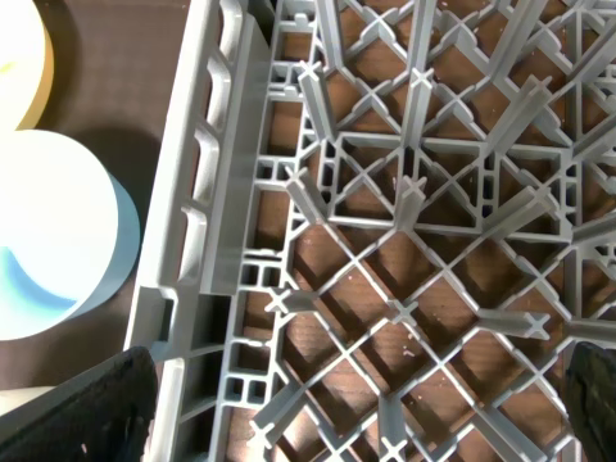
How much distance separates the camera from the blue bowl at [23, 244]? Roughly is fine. 28cm.
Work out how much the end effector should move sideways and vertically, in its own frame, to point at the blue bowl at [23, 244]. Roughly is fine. 22cm left; 5cm down.
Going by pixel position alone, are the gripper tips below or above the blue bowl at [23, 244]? Below.
